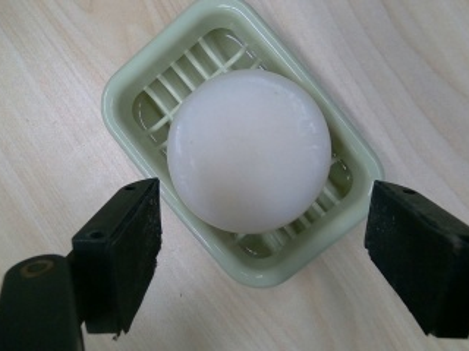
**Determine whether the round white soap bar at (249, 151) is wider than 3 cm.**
Yes

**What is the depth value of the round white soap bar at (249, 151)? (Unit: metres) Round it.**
0.12 m

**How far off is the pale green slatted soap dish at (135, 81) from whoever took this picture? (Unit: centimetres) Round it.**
14 cm

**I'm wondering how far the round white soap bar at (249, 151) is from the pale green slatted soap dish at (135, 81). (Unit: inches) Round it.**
3 in

